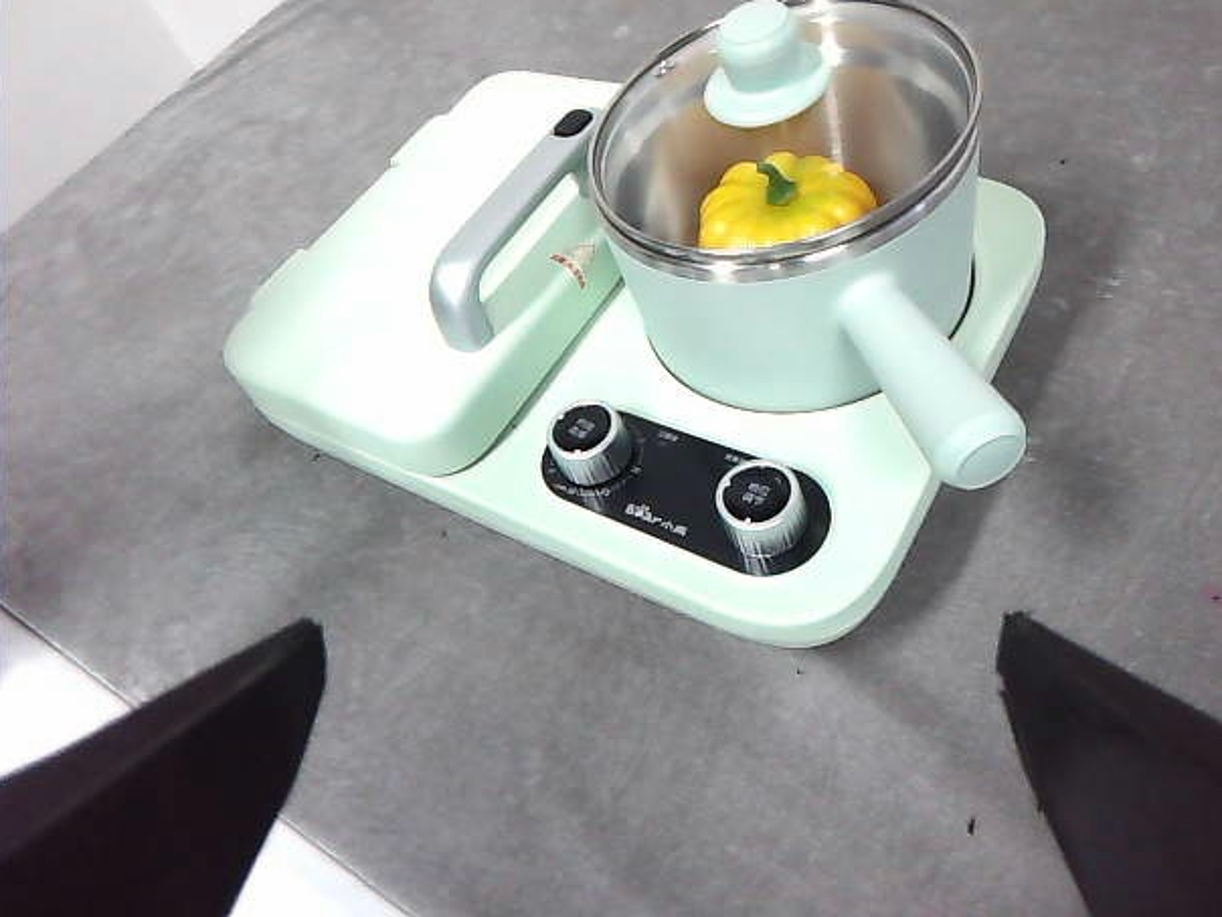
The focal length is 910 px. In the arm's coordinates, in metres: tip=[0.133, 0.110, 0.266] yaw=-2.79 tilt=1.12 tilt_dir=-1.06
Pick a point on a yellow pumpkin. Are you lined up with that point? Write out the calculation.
Yellow pumpkin: pixel (783, 199)
Going straight down, the gripper lands: below the picture
Gap right in the picture ~ 0.014 m
Gap up in the picture ~ 0.274 m
Picture right, in the arm's axes = (cos(yaw), sin(yaw)) = (cos(-2.79), sin(-2.79)) = (-0.939, -0.344)
Picture up, in the arm's axes = (-sin(yaw), cos(yaw)) = (0.344, -0.939)
Move = gap right * picture right + gap up * picture up = 0.014 * (-0.939, -0.344) + 0.274 * (0.344, -0.939) = (0.081, -0.262) m
Goal = tip + move = (0.133, 0.110) + (0.081, -0.262) = (0.214, -0.152) m
Length of the move = sqrt(0.081**2 + (-0.262)**2) = 0.274 m
Lined up (within 0.02 m)? 0.274 >= 0.02, so no
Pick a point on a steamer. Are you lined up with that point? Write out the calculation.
Steamer: pixel (796, 292)
Going straight down, the gripper lands: below the picture
Gap right in the picture ~ 0.015 m
Gap up in the picture ~ 0.196 m
Picture right, in the arm's axes = (cos(yaw), sin(yaw)) = (cos(-2.79), sin(-2.79)) = (-0.939, -0.344)
Picture up, in the arm's axes = (-sin(yaw), cos(yaw)) = (0.344, -0.939)
Move = gap right * picture right + gap up * picture up = 0.015 * (-0.939, -0.344) + 0.196 * (0.344, -0.939) = (0.053, -0.189) m
Goal = tip + move = (0.133, 0.110) + (0.053, -0.189) = (0.186, -0.079) m
Length of the move = sqrt(0.053**2 + (-0.189)**2) = 0.196 m
Lined up (within 0.02 m)? 0.196 >= 0.02, so no
